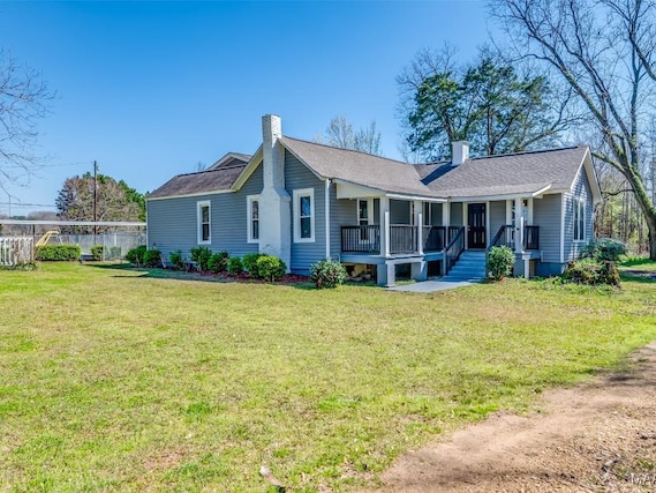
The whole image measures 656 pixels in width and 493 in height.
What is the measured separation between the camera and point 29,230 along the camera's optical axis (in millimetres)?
38882

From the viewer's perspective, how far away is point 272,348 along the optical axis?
6.51 meters

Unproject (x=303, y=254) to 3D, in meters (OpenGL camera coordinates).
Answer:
(-0.86, -0.29, -16.00)

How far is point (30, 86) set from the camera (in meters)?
7.27

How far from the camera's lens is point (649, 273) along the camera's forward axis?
17335 mm

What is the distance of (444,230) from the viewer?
17010 millimetres

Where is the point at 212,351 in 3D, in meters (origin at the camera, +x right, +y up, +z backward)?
(-1.61, -1.47, -6.29)

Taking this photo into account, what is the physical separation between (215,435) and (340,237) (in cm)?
1208

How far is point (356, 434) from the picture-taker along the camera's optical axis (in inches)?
145

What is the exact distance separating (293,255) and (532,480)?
13770 millimetres

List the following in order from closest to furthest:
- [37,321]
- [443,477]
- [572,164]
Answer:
[443,477] → [37,321] → [572,164]

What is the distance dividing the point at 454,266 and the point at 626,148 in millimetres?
14155

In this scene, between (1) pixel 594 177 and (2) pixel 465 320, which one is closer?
(2) pixel 465 320

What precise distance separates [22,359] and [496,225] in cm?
1573

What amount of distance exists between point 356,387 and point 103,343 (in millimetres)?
4128

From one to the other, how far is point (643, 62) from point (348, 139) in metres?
21.0

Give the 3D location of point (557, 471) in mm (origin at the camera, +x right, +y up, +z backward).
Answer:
(1535, -1503, -2967)

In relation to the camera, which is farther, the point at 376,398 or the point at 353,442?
the point at 376,398

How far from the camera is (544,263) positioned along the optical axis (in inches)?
659

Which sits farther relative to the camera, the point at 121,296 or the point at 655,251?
the point at 655,251

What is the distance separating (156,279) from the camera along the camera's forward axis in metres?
15.7

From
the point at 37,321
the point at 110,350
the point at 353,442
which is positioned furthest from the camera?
the point at 37,321

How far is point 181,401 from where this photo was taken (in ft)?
14.7
